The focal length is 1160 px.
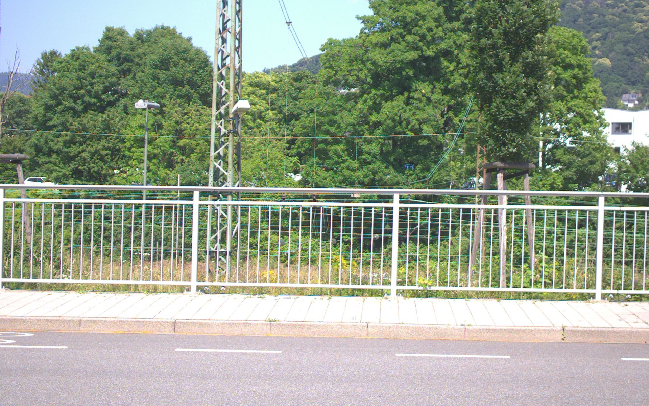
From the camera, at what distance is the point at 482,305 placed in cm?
1356

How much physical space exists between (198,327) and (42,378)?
3342mm

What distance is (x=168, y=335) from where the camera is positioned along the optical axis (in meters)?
11.8

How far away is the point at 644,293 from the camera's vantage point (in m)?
13.8

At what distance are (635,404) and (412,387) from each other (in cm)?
161

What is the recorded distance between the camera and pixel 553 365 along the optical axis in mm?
10055

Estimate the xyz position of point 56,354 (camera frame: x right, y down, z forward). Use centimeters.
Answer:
(-236, 136, 1027)

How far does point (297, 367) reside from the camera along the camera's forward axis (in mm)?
9611

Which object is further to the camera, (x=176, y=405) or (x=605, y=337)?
(x=605, y=337)

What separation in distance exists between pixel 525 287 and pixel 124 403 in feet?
29.3

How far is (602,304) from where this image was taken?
13728mm

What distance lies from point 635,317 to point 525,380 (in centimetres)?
382

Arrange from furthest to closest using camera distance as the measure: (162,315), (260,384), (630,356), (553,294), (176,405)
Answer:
(553,294) > (162,315) > (630,356) > (260,384) > (176,405)

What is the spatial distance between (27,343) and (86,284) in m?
3.63

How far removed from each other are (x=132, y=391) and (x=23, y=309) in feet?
16.2

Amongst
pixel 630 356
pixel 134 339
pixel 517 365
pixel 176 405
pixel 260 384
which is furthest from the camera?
pixel 134 339

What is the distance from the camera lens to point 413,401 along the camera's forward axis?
8.04 meters

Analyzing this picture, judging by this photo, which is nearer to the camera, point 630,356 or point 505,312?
point 630,356

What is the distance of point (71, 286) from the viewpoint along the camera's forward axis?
15.1 meters

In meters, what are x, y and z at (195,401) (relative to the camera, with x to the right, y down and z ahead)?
(-0.87, 1.38, 7.96)

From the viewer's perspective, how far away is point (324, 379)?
8933 millimetres

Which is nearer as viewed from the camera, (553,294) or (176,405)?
(176,405)

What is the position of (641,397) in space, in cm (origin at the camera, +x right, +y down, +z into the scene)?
(231, 143, 839)
